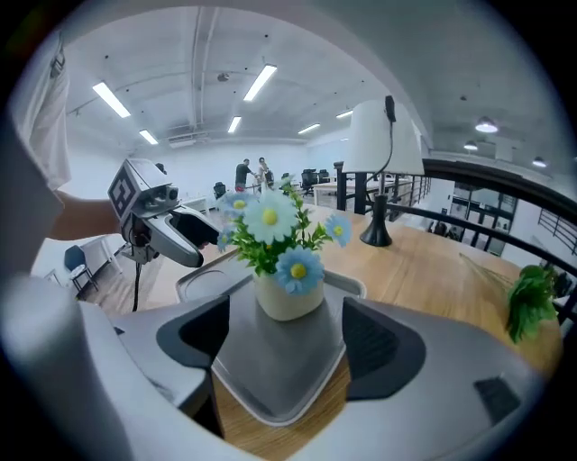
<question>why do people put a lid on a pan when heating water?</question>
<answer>A lid traps heat and steam, so the water boils faster.</answer>
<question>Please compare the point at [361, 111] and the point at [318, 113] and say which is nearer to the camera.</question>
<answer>the point at [361, 111]</answer>
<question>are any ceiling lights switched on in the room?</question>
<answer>Yes, several ceiling lights are on.</answer>
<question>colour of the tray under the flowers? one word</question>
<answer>Gray</answer>
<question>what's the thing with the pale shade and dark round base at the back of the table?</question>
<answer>It's a table lamp.</answer>
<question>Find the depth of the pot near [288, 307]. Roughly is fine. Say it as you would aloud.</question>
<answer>sixteen centimetres</answer>
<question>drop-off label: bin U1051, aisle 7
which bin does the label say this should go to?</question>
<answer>Bin U1051</answer>
